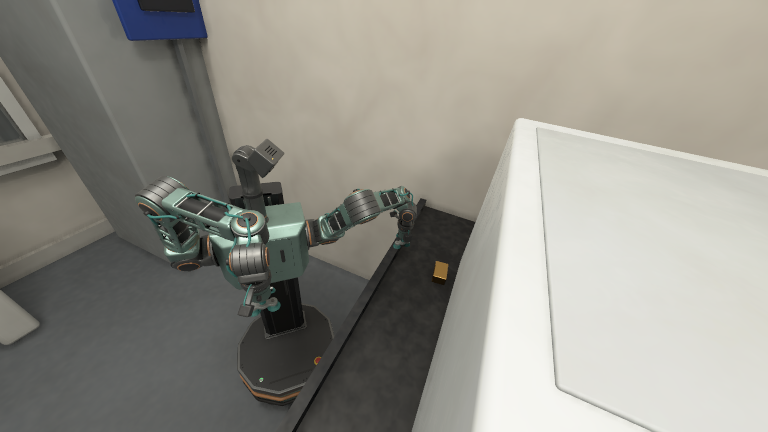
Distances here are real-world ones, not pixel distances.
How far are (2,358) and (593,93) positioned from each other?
351.2 centimetres

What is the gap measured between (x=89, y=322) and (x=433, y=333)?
2.387 m

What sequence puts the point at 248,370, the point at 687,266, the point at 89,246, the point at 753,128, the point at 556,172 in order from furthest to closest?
1. the point at 89,246
2. the point at 248,370
3. the point at 753,128
4. the point at 556,172
5. the point at 687,266

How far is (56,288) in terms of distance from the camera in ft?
6.738

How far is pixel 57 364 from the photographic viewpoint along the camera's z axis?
1.663 meters

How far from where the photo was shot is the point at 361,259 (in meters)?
2.300

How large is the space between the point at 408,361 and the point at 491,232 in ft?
2.161

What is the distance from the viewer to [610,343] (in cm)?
27.2

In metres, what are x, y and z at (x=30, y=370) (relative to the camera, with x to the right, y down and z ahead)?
(-2.107, 0.921, 1.624)

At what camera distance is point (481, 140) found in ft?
4.605

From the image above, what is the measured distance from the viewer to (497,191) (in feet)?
2.260

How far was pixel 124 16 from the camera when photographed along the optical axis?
53.17 inches

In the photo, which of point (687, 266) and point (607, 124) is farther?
point (607, 124)

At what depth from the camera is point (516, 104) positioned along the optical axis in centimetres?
125.8

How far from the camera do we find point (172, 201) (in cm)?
65.3

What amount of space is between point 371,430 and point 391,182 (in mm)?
1287

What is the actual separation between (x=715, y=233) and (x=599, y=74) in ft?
3.033

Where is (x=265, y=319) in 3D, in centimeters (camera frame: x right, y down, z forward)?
(-67.7, 59.1, 155.7)

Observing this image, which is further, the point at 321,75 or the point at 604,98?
the point at 321,75

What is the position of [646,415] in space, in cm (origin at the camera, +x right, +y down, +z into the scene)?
(21.5, 16.3, 22.3)

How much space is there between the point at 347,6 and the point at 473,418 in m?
1.634

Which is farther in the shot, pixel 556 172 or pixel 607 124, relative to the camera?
pixel 607 124

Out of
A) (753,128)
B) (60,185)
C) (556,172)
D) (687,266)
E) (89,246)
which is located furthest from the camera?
(89,246)
